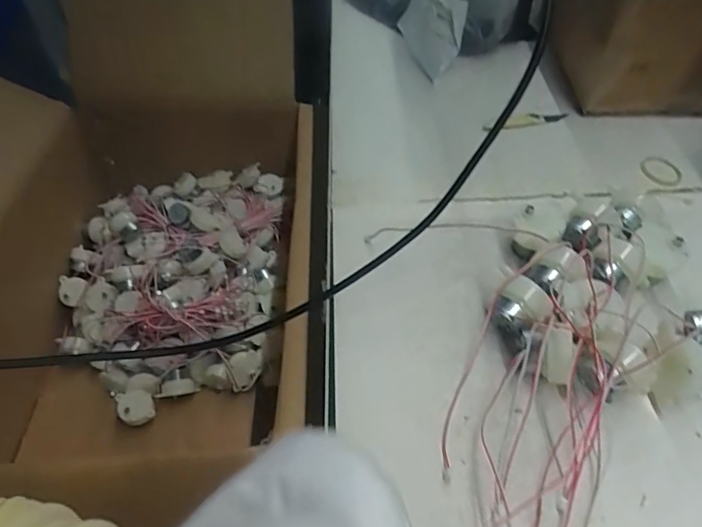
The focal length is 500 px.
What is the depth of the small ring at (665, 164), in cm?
38.1
